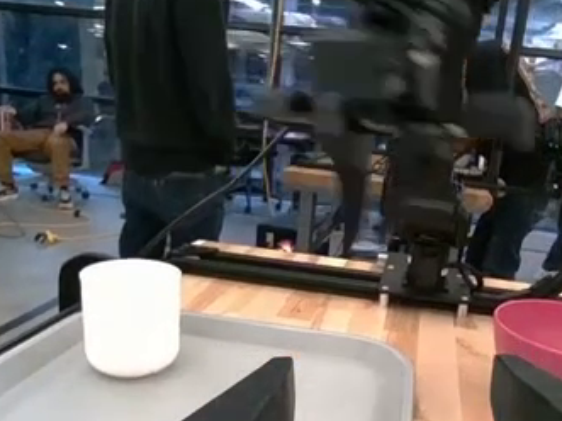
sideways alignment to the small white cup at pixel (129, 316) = 8.0 inches left
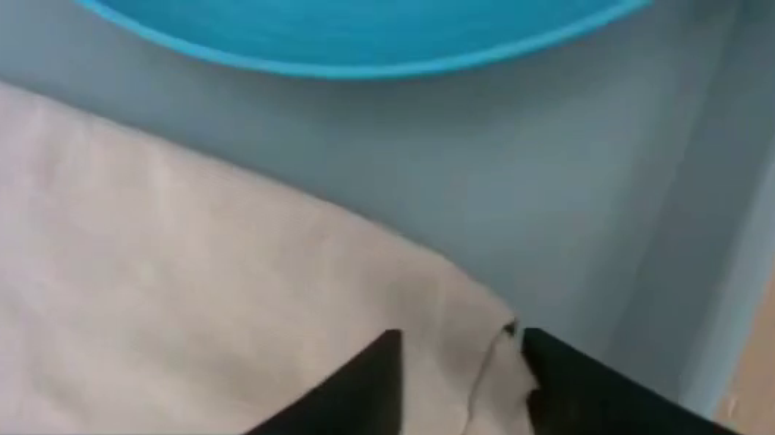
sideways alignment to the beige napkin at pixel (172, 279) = 3.1 inches left
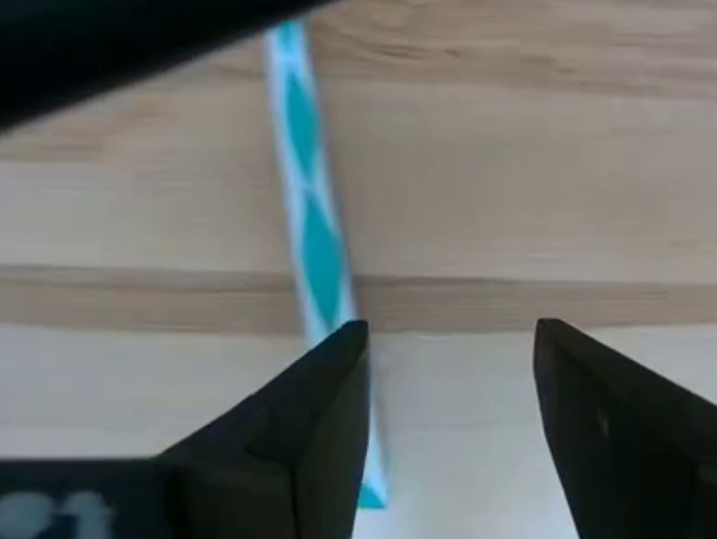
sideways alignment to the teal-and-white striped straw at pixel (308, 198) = 1.3 inches left
